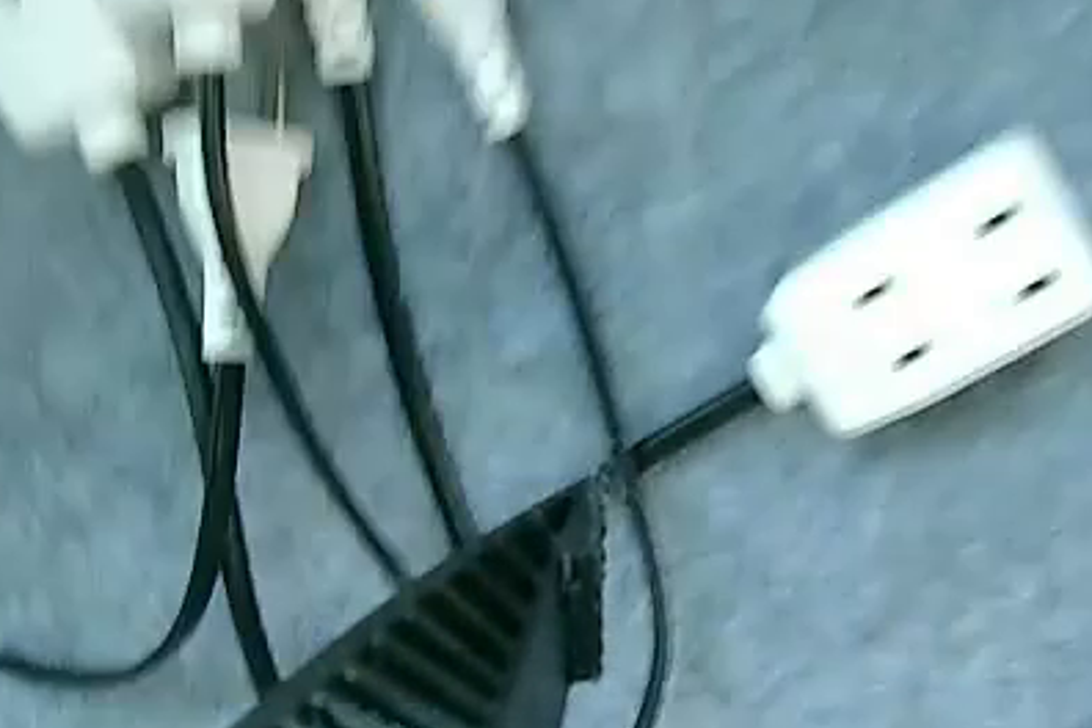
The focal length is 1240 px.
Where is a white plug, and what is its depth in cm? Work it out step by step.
Location: (980, 266)
Endpoints: (759, 393), (1077, 209)
Size in the image = sqrt((1077 - 759)**2 + (393 - 209)**2) = 367 px
Real size ~ 6.2 cm
Distance = focal length * real size / size in the image = 1240 * 6.2 / 367 = 20.9 cm
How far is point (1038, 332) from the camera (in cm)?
20.6
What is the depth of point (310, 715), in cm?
9.6
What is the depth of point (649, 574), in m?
0.24
